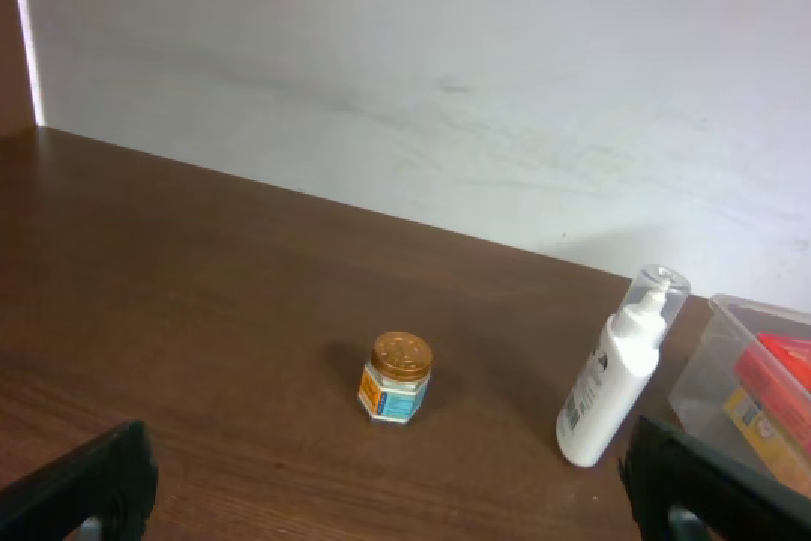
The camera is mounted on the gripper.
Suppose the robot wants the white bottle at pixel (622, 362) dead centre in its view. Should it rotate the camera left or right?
right
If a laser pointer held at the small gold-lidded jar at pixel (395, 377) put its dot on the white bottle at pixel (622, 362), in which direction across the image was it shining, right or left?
right
